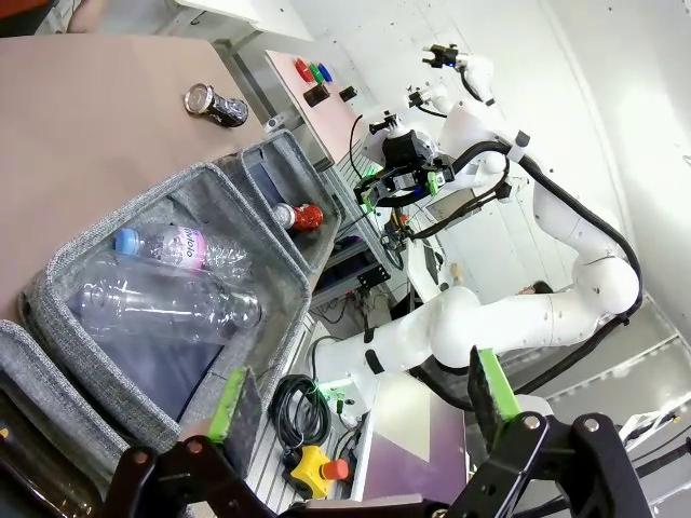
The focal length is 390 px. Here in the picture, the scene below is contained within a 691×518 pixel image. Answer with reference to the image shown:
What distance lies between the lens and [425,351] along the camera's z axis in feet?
2.53

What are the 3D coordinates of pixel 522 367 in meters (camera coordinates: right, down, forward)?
(1.452, 0.845, 2.946)

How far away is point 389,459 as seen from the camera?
2.746 feet

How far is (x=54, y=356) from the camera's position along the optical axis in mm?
243

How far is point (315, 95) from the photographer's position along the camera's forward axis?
169.1 cm

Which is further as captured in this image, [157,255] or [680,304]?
[680,304]

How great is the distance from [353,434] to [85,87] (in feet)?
2.79

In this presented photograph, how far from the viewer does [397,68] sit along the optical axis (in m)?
2.79

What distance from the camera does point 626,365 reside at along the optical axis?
2373mm

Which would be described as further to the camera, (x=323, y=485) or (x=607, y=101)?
(x=607, y=101)

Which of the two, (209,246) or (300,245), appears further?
(300,245)

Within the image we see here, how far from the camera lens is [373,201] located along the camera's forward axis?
0.62 m

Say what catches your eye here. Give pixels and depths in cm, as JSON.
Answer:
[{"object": "red can", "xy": [300, 217], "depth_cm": 72.6}, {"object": "dark can", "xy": [214, 105], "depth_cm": 61.9}]

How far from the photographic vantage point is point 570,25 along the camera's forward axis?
2.33 m

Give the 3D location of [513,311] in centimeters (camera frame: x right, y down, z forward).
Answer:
(31.7, 8.8, 69.6)

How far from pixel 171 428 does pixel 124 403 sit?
0.133 ft

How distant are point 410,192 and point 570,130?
300.0 centimetres

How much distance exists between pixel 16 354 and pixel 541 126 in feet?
11.30
